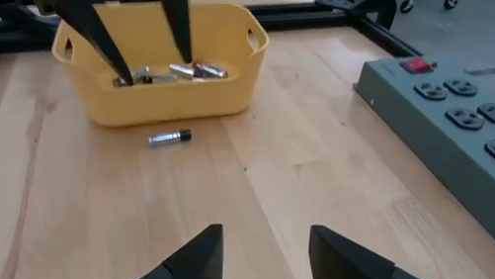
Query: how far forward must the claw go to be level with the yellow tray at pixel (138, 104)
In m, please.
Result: 0.220 m.
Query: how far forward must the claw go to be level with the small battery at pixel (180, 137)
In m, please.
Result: 0.219 m.
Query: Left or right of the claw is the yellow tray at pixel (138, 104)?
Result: Left.
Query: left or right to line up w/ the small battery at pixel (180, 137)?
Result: Left.
